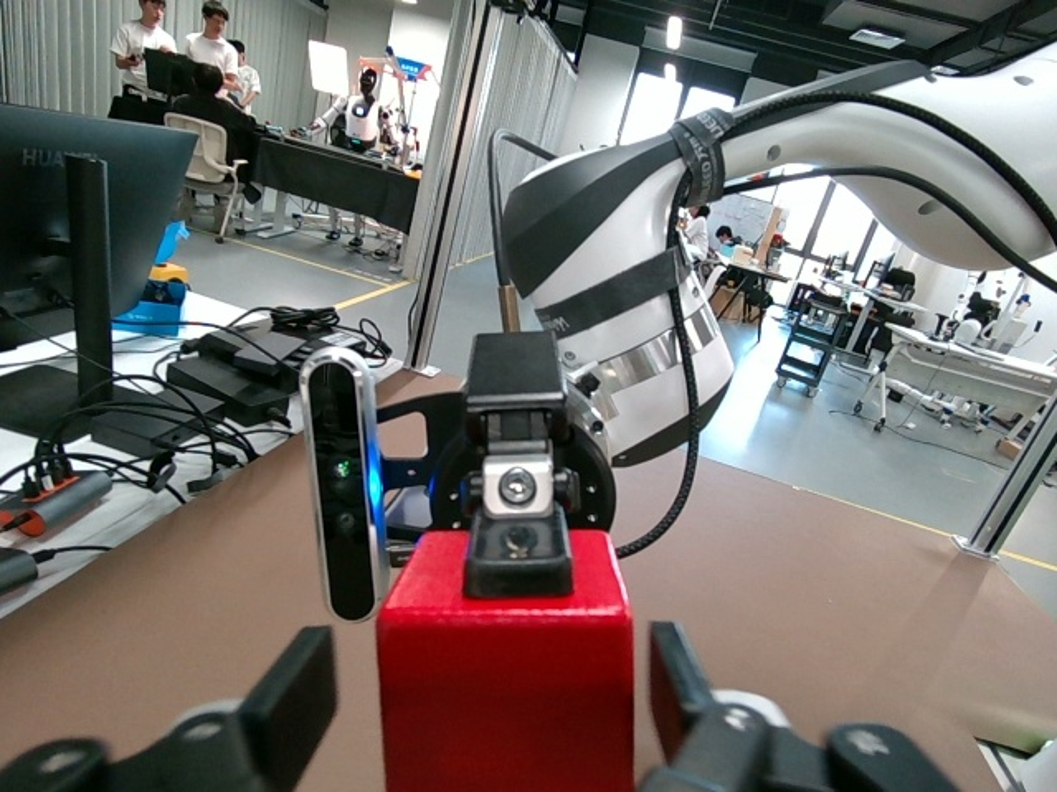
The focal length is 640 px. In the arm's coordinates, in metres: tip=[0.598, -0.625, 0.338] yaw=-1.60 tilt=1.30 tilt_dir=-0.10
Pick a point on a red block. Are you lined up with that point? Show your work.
Red block: pixel (507, 693)
Spot straight below the gripper: (493, 644)
Gap right in the image ≈ 0.004 m
Gap up in the image ≈ -0.020 m
Image right, in the arm's axes = (cos(yaw), sin(yaw)) = (cos(-1.60), sin(-1.60)) = (-0.029, -1.000)
Image up, in the arm's axes = (-sin(yaw), cos(yaw)) = (1.000, -0.029)
Move = gap right · image right + gap up · image up = 0.004 · (-0.029, -1.000) + (-0.020) · (1.000, -0.029) = (-0.020, -0.003) m
Goal = tip + move = (0.598, -0.625) + (-0.020, -0.003) = (0.578, -0.628) m
Length of the move = √((-0.020)² + (-0.003)²) = 0.02022 m
Lined up (within 0.02 m)? 0.02022 ≥ 0.02, so no
